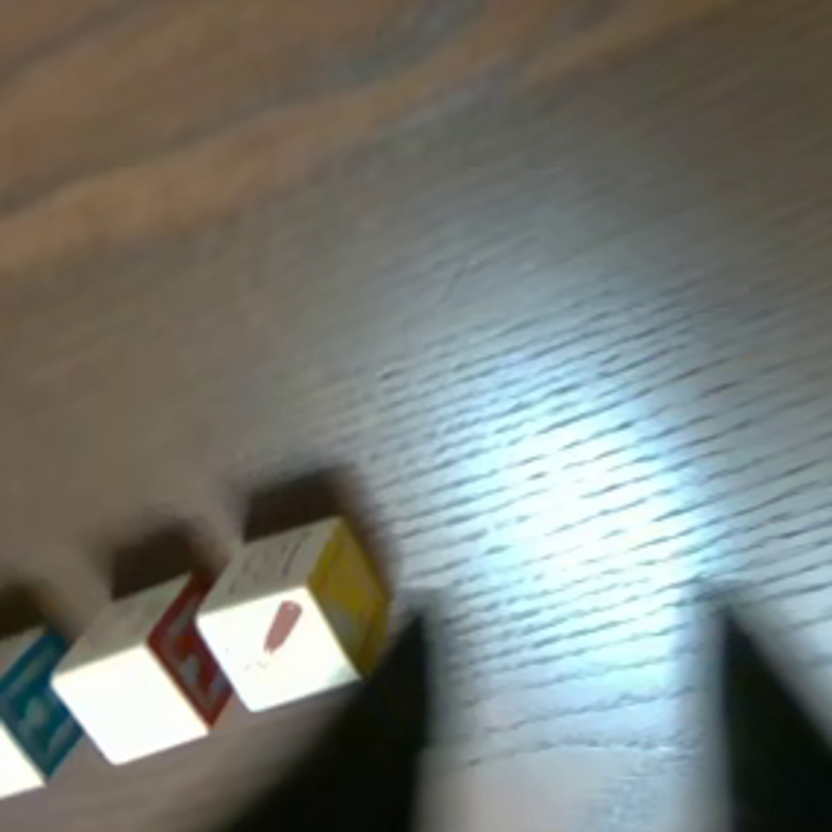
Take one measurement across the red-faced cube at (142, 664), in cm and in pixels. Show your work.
True size ≈ 3.8 cm
Edge pixels: (120, 602), (171, 746)
Size in the image = √((171 - 120)² + (746 - 602)²) = 153 px
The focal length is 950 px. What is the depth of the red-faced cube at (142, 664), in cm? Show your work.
Distance = focal length · true size / size in the image = 950 · 3.8 / 153 = 23.6 cm
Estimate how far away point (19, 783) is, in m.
0.245
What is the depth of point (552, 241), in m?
0.210
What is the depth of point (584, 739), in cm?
25.8
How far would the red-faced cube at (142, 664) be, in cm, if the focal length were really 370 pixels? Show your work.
Distance = focal length · true size / size in the image = 370 · 3.8 / 153 = 9.2 cm
